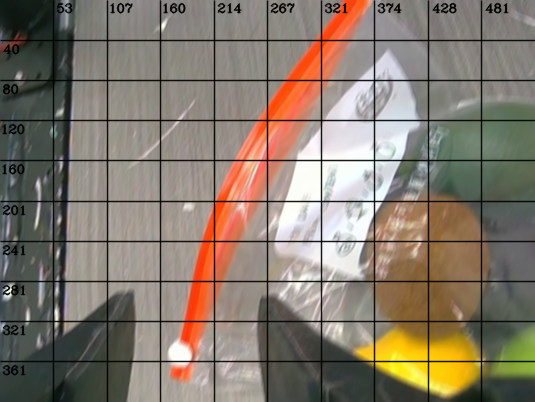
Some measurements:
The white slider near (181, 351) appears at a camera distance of 31 centimeters.
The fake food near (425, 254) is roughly 5 centimeters across.
